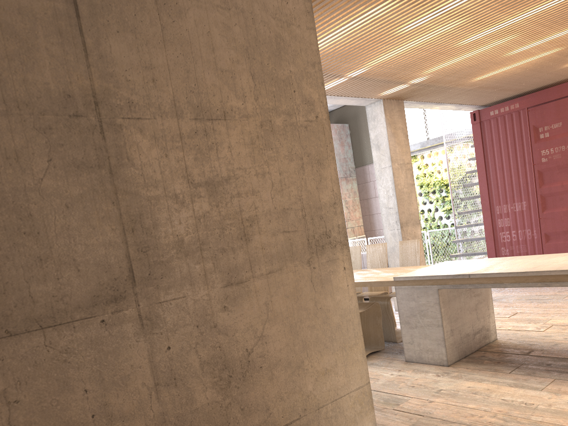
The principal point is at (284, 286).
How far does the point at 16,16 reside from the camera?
7.11 feet

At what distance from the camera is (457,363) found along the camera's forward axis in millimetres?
4837

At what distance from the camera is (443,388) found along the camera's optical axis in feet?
13.9

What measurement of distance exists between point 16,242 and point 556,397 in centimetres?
372

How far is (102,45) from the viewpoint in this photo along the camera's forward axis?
241 cm

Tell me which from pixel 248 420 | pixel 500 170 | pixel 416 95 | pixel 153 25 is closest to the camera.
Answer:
pixel 153 25

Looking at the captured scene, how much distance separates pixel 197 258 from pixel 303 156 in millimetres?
1082

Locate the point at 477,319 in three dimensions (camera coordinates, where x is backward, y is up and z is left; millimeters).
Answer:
(-5137, -348, -2042)

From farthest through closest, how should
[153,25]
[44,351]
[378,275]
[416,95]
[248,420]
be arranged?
[416,95], [378,275], [248,420], [153,25], [44,351]

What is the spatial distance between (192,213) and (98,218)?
0.52 meters

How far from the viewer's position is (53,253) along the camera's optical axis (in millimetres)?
2246

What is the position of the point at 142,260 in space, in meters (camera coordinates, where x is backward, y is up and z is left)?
(-2.52, 0.13, 0.73)

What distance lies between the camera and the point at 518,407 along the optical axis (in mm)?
3615

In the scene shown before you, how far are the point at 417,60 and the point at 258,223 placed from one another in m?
3.86

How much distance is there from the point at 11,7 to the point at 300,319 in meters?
2.23

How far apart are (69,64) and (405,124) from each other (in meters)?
6.22

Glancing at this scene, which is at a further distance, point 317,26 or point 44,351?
point 317,26

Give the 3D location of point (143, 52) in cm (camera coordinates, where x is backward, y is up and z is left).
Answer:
(-255, 122, 73)

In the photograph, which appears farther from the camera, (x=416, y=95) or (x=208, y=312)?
(x=416, y=95)

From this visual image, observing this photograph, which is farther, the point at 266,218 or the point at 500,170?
the point at 500,170

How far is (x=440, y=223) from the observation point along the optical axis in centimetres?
1384

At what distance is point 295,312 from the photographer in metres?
3.18

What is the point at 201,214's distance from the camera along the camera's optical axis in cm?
275
